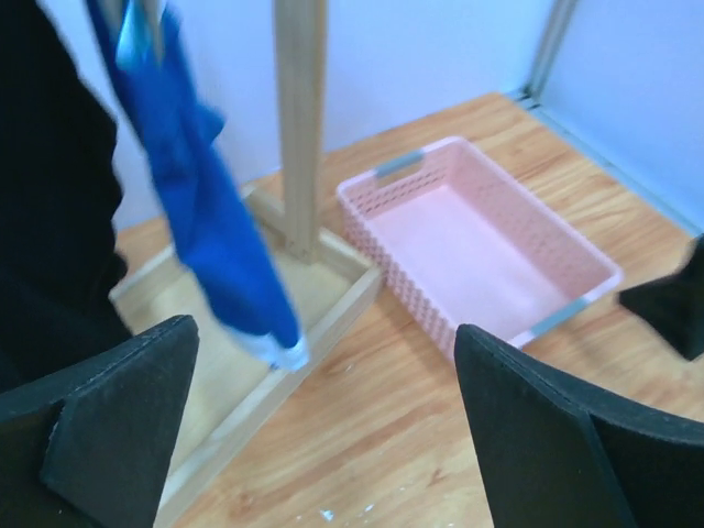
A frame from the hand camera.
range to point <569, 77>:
87.3cm
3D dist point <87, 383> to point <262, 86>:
61.7cm
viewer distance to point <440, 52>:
76.6cm
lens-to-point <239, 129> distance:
66.8cm
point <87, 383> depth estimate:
8.7cm
